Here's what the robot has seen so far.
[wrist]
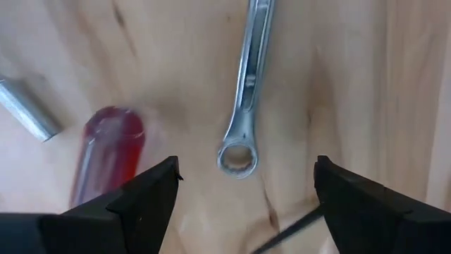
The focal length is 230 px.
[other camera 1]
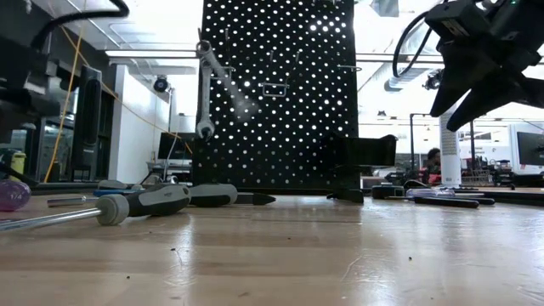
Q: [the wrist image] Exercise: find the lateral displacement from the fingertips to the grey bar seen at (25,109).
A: Roughly 4.3 inches to the left for the grey bar seen at (25,109).
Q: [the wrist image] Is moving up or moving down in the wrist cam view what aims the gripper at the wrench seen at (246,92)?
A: Up, in its own frame.
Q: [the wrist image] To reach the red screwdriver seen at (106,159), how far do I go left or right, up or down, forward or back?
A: The move is 2.6 inches to the left, 0.3 inches up and 0.2 inches back.
